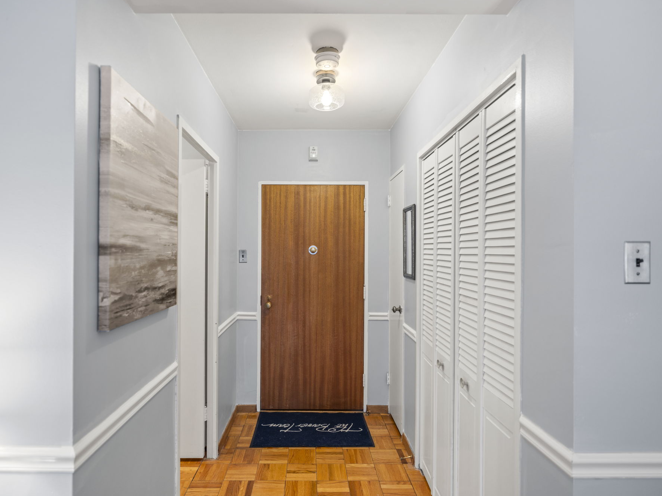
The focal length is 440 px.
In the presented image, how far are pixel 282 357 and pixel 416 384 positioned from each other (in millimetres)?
1325

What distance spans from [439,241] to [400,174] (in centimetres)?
105

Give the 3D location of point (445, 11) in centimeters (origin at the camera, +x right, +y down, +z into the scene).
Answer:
(39, -80, 152)

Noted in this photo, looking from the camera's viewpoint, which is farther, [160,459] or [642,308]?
[160,459]

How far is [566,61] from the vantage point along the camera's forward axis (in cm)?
118

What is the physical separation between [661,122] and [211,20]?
67.2 inches

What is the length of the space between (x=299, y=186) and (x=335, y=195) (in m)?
0.31

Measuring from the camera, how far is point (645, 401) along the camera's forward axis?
3.86 feet

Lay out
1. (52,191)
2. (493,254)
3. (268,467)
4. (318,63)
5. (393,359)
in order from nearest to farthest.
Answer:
1. (52,191)
2. (493,254)
3. (318,63)
4. (268,467)
5. (393,359)

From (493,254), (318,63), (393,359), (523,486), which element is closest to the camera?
(523,486)

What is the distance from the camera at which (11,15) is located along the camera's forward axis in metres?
1.10

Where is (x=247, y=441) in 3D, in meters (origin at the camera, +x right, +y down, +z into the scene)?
(-0.60, 1.38, 3.13)

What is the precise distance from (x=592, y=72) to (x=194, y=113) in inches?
69.3

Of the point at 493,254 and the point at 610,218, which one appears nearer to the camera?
the point at 610,218

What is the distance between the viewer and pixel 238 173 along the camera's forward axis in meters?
3.70

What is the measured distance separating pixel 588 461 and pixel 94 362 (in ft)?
4.33

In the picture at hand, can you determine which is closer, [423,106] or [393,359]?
[423,106]

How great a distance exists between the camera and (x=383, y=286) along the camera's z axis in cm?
373

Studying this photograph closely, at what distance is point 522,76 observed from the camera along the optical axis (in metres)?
1.41

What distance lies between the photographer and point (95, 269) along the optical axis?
1.20m

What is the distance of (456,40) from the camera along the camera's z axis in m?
2.05

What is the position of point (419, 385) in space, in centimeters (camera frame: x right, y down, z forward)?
(53, 83, 271)

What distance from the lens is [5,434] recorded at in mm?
1098
